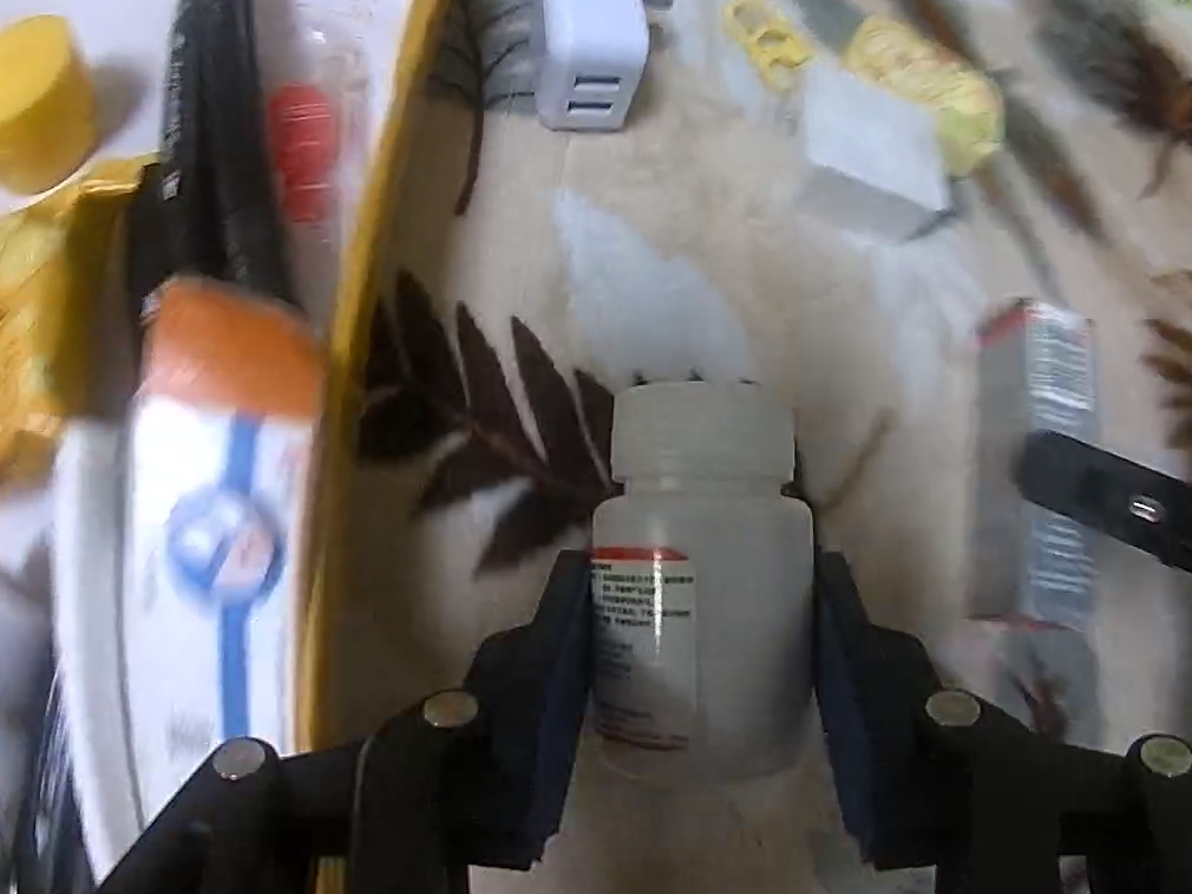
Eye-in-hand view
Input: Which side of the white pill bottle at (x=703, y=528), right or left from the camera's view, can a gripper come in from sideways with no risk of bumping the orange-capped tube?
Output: Right.
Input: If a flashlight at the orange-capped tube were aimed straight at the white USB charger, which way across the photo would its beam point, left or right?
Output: Right.
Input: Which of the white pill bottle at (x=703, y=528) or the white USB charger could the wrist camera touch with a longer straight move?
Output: The white USB charger.
